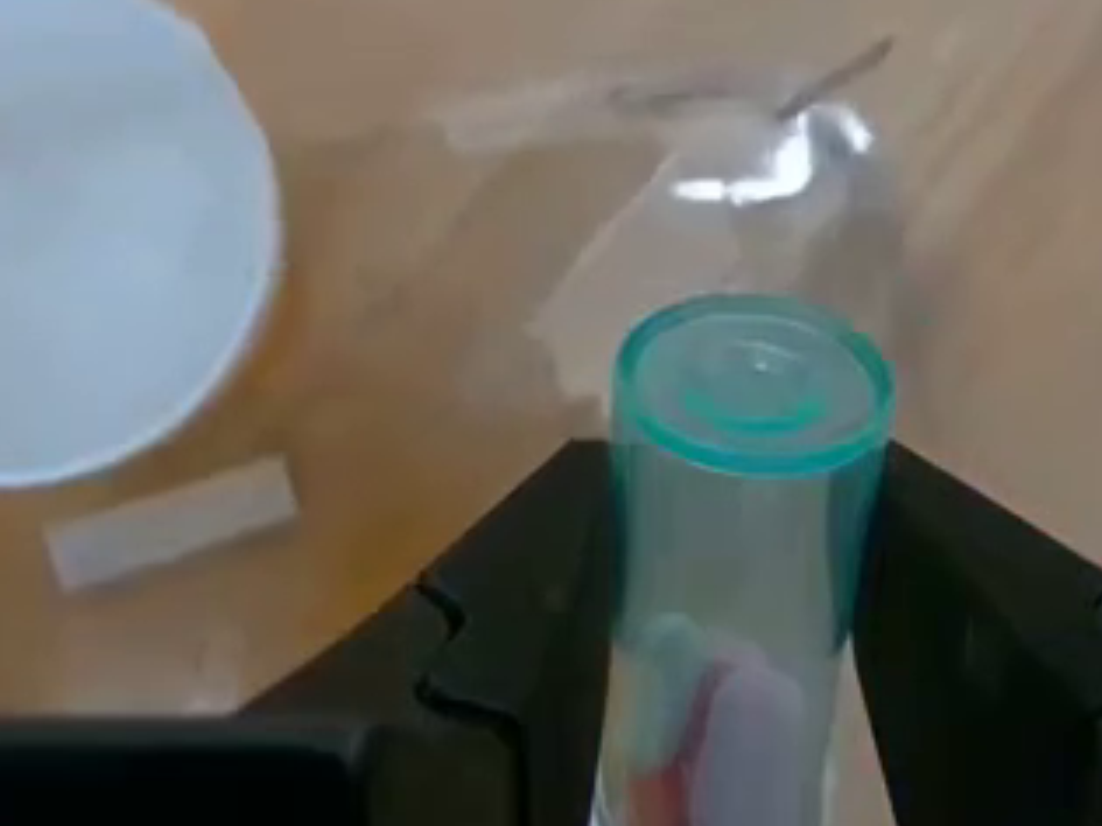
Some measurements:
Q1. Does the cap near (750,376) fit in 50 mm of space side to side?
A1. yes

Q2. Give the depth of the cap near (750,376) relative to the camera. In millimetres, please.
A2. 95

